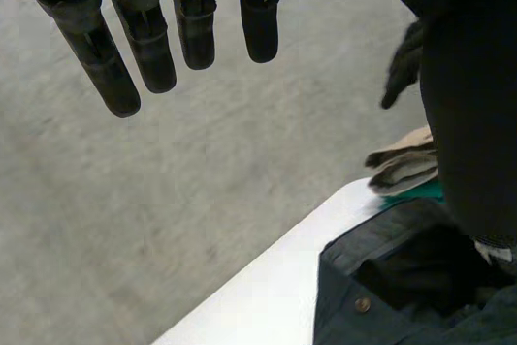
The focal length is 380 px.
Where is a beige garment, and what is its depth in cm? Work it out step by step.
Pixel: (404, 164)
Opposite edges: (393, 143), (413, 187)
Apparent size = √((413 − 393)² + (187 − 143)²) = 48 px
True size ≈ 7.9 cm
Distance = focal length × true size / apparent size = 380 × 7.9 / 48 = 62.5 cm
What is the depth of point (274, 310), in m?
0.577
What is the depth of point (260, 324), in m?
0.558
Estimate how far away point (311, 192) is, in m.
0.952
